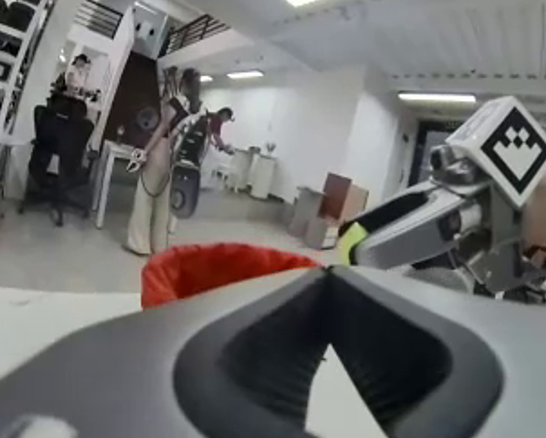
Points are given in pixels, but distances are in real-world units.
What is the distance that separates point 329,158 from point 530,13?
3183 millimetres

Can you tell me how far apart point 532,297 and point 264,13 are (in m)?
5.175

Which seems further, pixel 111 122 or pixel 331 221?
pixel 111 122

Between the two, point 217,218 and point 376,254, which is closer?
point 376,254

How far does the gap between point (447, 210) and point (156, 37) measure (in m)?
10.257

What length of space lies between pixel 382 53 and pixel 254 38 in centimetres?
190.9

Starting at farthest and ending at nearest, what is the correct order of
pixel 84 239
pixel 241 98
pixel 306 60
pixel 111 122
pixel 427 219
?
pixel 111 122, pixel 241 98, pixel 306 60, pixel 84 239, pixel 427 219

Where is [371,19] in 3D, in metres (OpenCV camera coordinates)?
(0.958, -1.972, 2.110)

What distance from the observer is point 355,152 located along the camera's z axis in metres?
3.933

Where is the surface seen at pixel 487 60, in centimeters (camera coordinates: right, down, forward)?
(271.2, -185.8, 238.3)

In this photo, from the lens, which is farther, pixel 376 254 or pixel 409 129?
pixel 409 129

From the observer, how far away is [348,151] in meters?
3.798

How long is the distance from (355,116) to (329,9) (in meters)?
1.631

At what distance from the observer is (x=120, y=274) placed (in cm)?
194.8

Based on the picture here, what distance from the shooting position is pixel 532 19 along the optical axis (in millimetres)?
1361

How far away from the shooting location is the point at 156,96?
274.05 inches

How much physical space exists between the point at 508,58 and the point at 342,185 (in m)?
2.842

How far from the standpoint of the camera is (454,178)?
0.638 ft

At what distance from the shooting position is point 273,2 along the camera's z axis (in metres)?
2.628

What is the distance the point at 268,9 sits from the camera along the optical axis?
9.300ft

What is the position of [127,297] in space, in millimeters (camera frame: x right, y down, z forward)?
(-270, 156, 513)

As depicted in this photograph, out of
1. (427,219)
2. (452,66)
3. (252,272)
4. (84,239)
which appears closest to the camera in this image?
(427,219)

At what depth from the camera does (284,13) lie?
284.4 cm
